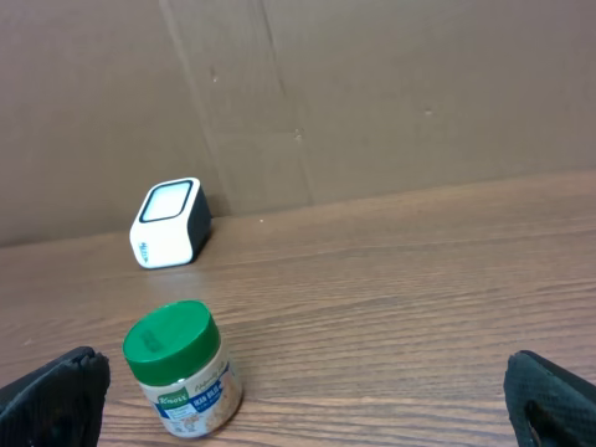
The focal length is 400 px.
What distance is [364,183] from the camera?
2.052 feet

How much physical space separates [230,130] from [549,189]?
462 millimetres

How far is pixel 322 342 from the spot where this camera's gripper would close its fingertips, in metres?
0.283

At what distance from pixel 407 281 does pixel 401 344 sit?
9.0 cm

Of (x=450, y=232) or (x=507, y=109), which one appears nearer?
(x=450, y=232)

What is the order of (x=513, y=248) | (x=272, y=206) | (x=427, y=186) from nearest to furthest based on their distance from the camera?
(x=513, y=248)
(x=427, y=186)
(x=272, y=206)

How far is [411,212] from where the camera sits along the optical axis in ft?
1.784

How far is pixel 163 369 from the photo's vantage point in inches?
10.79

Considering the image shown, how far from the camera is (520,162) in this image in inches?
21.90

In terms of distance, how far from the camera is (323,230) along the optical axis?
563mm

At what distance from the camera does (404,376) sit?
1.012 ft

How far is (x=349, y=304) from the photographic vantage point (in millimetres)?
405

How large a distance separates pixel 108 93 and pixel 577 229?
0.683 meters

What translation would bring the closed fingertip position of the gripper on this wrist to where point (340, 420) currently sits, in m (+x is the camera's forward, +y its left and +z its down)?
(0.195, -0.028, 0.108)

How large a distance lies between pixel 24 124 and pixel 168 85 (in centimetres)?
31.1

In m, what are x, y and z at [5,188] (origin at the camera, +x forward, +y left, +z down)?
(0.821, 0.582, -0.071)

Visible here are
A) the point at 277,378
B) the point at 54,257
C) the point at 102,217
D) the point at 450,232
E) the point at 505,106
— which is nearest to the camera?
the point at 277,378

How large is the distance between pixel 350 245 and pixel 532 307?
22.2cm

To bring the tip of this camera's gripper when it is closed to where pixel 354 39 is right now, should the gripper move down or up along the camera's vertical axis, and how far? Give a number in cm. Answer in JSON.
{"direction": "up", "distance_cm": 28.0}

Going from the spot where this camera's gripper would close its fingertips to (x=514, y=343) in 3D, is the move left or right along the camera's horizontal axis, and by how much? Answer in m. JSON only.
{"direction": "right", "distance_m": 0.167}

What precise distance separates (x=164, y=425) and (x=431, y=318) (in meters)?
0.236

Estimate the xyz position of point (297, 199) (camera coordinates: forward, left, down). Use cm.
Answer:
(66.5, 0.0, -4.0)

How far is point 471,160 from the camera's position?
572 millimetres

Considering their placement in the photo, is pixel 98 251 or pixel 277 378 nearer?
pixel 277 378

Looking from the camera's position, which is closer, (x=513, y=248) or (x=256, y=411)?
(x=256, y=411)

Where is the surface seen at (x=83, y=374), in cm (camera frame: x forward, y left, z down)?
(8.8, 4.6, 3.2)

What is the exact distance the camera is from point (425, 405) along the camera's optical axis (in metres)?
0.282
